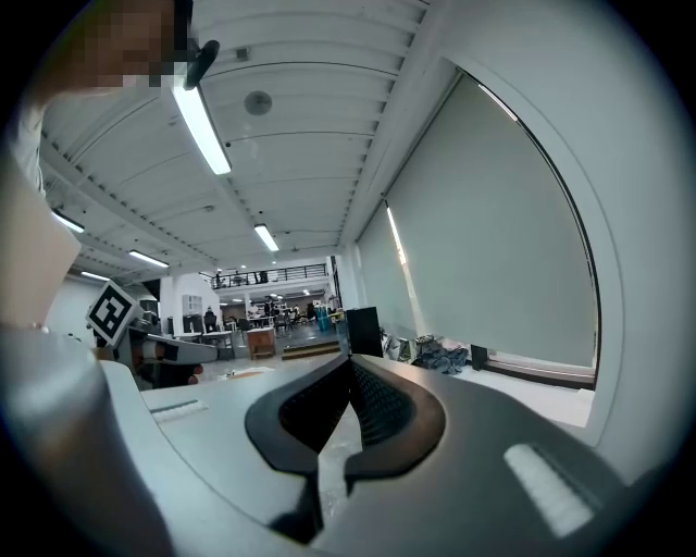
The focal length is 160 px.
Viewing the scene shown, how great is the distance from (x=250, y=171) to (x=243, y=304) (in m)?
5.107

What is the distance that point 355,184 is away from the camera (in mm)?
2397

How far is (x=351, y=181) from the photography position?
7.578 feet

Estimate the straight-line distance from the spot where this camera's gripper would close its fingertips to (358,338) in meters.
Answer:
2.005

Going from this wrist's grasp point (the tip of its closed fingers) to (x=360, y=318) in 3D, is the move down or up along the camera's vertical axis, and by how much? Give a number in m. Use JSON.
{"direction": "down", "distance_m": 0.512}

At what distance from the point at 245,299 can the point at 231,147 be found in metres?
5.046

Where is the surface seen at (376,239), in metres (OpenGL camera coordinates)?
(0.452, 0.577, -2.767)

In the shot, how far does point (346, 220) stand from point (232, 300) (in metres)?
5.065

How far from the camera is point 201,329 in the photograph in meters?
4.074

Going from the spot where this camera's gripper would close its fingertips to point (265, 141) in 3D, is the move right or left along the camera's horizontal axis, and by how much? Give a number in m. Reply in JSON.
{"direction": "left", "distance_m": 0.902}

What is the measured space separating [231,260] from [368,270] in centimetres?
386.6

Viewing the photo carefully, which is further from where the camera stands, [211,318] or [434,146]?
[211,318]

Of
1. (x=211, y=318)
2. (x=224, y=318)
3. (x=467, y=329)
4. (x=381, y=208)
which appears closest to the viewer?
(x=467, y=329)

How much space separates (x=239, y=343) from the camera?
4.531 meters

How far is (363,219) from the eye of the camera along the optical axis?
2957mm

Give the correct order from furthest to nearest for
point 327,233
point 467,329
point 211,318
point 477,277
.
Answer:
point 211,318, point 327,233, point 467,329, point 477,277

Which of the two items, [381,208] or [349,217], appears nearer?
[381,208]

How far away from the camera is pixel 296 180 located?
2.075 metres

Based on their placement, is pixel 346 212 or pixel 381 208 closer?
pixel 381 208

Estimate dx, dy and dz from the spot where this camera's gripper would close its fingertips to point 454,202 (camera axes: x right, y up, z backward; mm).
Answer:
(829, 613, -1012)

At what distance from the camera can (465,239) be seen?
107.5 cm

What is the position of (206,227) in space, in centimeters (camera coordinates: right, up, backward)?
(-274.3, 86.3, -245.9)

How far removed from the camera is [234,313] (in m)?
5.211

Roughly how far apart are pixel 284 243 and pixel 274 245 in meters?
0.782

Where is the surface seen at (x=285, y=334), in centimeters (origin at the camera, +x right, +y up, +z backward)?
(-231.3, -217.7, -540.2)

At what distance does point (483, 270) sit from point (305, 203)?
2.698 m

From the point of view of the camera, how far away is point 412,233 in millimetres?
1757
